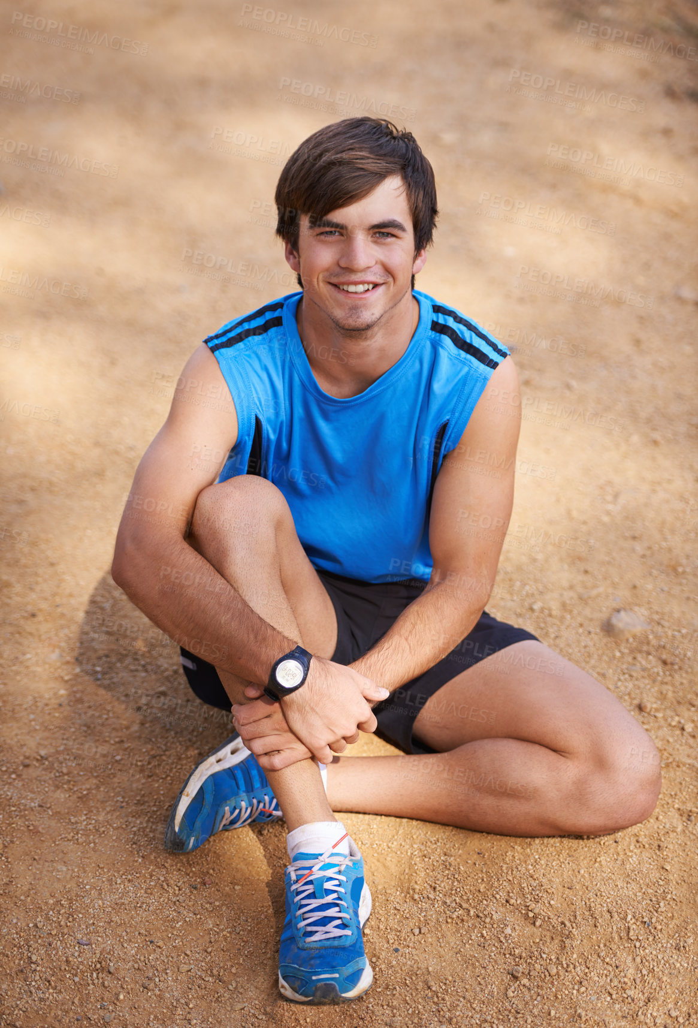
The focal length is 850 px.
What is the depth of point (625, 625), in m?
3.021
